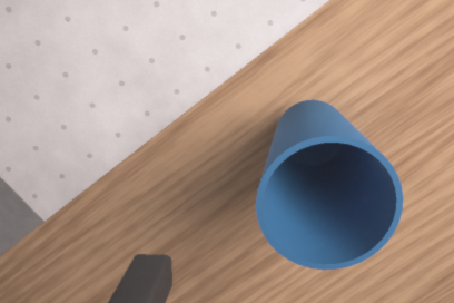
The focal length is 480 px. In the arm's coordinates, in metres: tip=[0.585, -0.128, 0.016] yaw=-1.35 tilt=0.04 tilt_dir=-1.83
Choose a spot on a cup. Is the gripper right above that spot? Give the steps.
Cup: pixel (326, 191)
Where the gripper would land: (297, 134)
Gap right in the image ≈ 0.020 m
Gap up in the image ≈ -0.045 m
Image right, in the arm's axes = (cos(yaw), sin(yaw)) = (cos(-1.35), sin(-1.35)) = (0.219, -0.976)
Image up, in the arm's axes = (-sin(yaw), cos(yaw)) = (0.976, 0.219)
Move = gap right × image right + gap up × image up = 0.020 × (0.219, -0.976) + (-0.045) × (0.976, 0.219) = (-0.040, -0.029) m
Target = tip + move = (0.585, -0.128) + (-0.040, -0.029) = (0.545, -0.157) m
Length of the move = √((-0.040)² + (-0.029)²) = 0.049 m
Lined up (within 0.02 m)? 0.049 ≥ 0.02, so no
